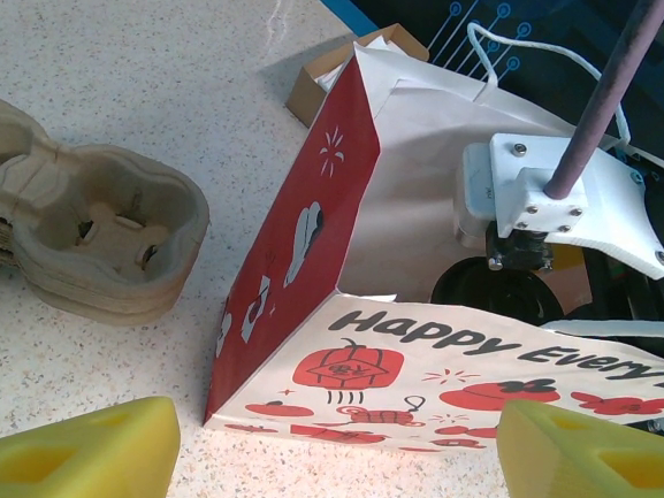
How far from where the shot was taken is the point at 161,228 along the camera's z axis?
33.3cm

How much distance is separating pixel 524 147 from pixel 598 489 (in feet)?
0.503

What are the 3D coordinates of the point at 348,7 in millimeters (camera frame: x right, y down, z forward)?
(25, -381, 709)

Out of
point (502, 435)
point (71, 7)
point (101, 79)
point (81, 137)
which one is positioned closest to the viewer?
point (502, 435)

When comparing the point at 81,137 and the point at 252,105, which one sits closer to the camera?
the point at 81,137

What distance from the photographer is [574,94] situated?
578mm

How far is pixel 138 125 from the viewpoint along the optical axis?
43.4cm

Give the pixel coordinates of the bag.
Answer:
(310, 245)

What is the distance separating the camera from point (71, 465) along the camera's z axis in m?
0.063

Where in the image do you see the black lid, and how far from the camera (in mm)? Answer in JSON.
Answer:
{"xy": [487, 284], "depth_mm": 271}

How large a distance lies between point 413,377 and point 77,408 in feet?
0.802

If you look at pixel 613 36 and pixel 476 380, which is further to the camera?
pixel 613 36

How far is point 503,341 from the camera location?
0.486ft

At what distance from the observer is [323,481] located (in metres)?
0.342

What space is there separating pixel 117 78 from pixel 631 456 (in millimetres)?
507

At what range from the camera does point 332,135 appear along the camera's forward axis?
0.594 ft

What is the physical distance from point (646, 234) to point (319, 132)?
138mm

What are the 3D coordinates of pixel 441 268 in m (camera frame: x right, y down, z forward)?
(0.079, 0.014, 0.325)

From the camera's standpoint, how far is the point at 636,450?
0.221 ft
